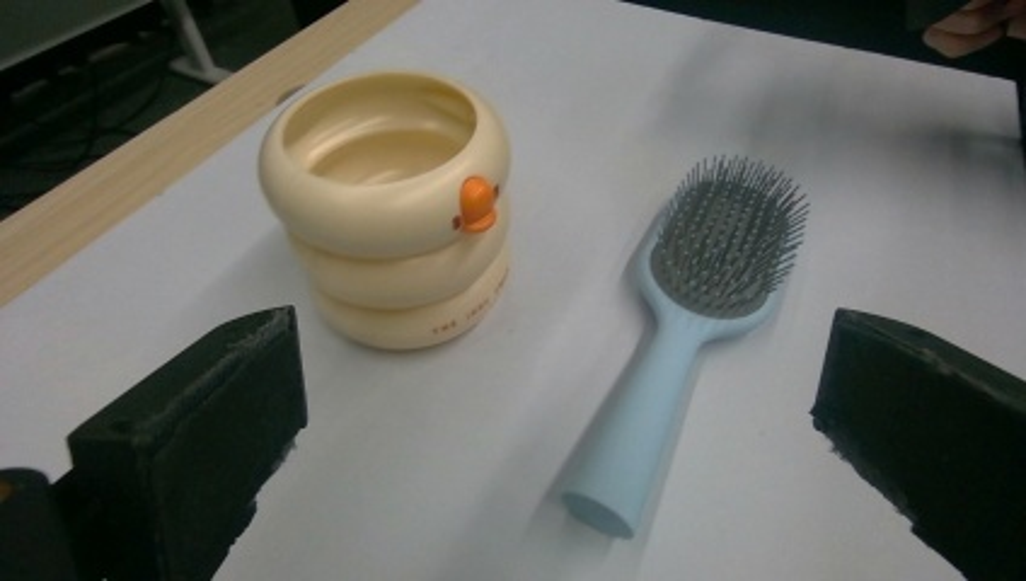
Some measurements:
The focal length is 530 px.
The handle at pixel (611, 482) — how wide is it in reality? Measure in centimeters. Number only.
3
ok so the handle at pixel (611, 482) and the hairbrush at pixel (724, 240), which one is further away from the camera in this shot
hairbrush
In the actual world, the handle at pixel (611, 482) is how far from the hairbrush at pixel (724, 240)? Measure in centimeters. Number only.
14
